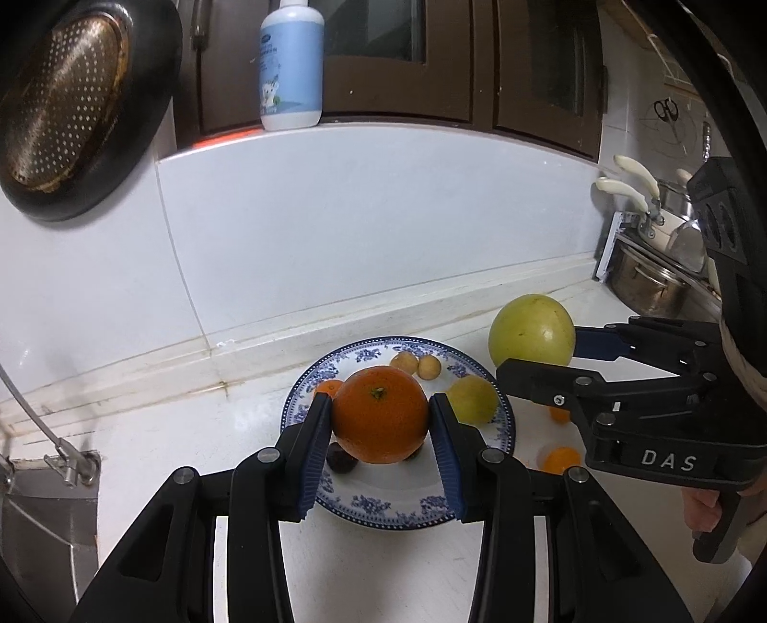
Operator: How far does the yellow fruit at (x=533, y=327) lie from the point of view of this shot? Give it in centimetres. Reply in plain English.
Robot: The yellow fruit at (x=533, y=327) is at a depth of 13.0 centimetres.
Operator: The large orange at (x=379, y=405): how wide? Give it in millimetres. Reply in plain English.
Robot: The span of the large orange at (x=379, y=405) from edge to edge is 36 millimetres.
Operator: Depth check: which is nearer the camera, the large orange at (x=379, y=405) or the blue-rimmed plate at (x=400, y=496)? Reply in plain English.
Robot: Between the large orange at (x=379, y=405) and the blue-rimmed plate at (x=400, y=496), the one closer to the camera is the large orange.
